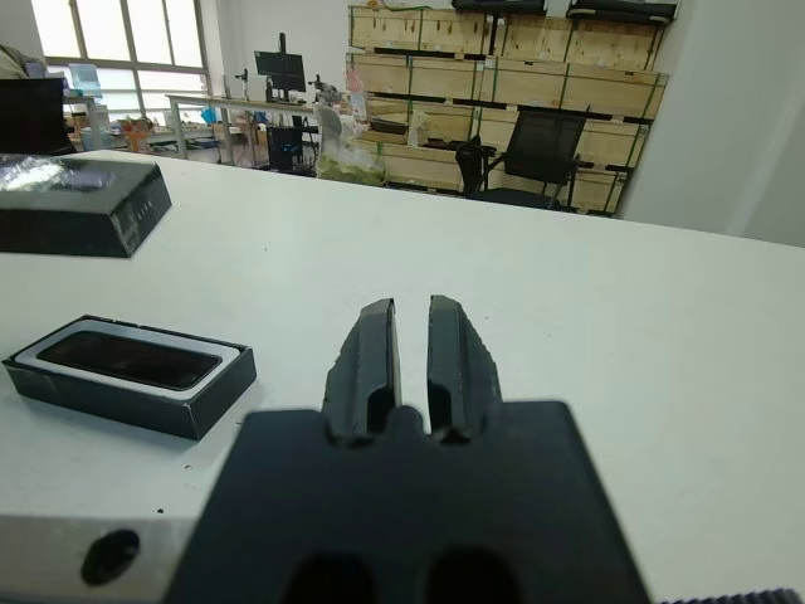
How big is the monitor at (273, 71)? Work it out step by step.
True span ~ 43.4 cm
Endpoints: (257, 70), (303, 73)
Span in pixels = sqrt((303 - 257)**2 + (73 - 70)**2) = 46 px
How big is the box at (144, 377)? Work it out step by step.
True span ~ 11.0 cm
Endpoints: (17, 352), (238, 396)
Span in pixels = sqrt((238 - 17)**2 + (396 - 352)**2) = 225 px
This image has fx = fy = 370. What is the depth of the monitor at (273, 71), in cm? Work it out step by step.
Depth = focal length * true span / span in pixels = 370 * 43.4 / 46 = 349.1 cm
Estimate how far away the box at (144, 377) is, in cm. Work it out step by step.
Depth = focal length * true span / span in pixels = 370 * 11.0 / 225 = 18.1 cm
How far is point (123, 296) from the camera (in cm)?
28.0
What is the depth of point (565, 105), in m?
2.558
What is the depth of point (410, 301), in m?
0.312
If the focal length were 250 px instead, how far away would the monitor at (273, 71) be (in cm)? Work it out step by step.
Depth = focal length * true span / span in pixels = 250 * 43.4 / 46 = 235.9 cm
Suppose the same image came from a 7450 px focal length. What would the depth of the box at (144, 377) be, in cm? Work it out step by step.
Depth = focal length * true span / span in pixels = 7450 * 11.0 / 225 = 364.2 cm
